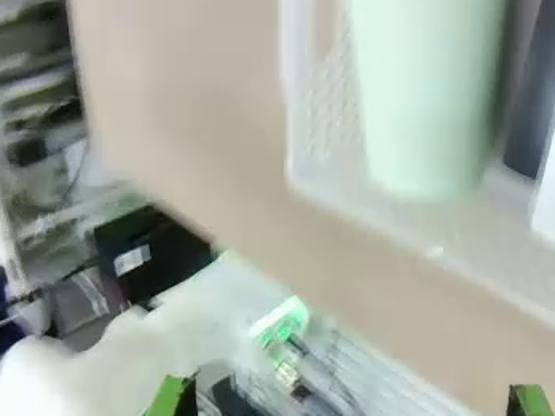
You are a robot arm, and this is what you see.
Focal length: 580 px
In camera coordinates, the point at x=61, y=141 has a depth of 84.8 inches.
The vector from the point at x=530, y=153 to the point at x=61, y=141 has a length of 84.9 inches.
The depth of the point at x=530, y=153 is 9.6 inches.
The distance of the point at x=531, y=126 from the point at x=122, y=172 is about 23.1 inches.
